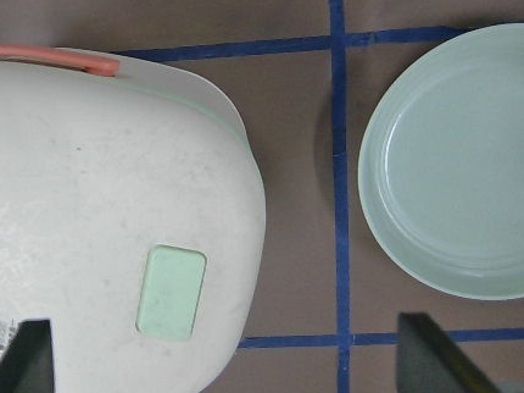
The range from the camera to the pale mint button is 25 cm.
